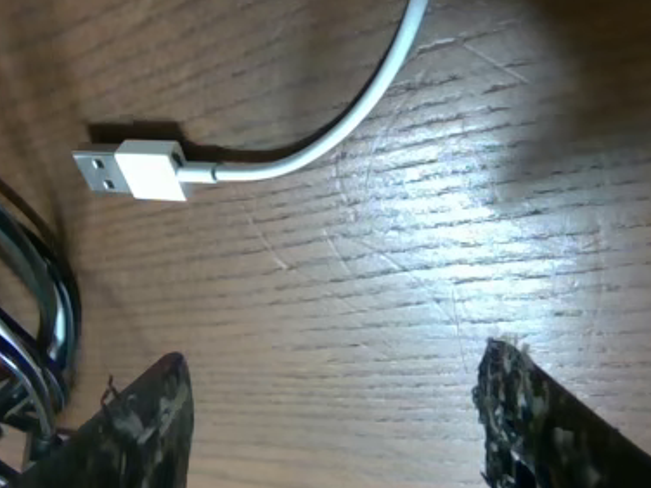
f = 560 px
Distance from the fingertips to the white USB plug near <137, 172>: 6.7 cm.
